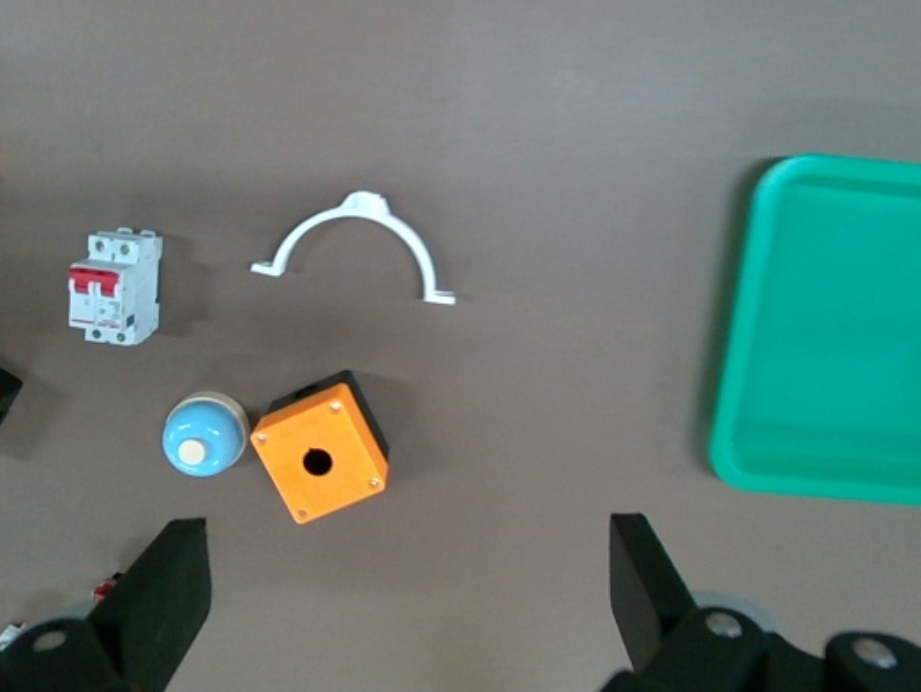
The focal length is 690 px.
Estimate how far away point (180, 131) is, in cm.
50.5
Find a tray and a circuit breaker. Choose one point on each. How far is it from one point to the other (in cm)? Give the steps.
Tray: pixel (867, 383), depth ≈ 55.0 cm
Circuit breaker: pixel (115, 285), depth ≈ 45.8 cm
Gap across the image ≈ 56.9 cm
Depth gap = 55.0 − 45.8 = 9.2 cm
Total distance = √(gap across the image² + depth gap²) = √(56.9² + 9.2²) = 57.6 cm
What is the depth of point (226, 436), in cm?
51.6
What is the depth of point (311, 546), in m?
0.575
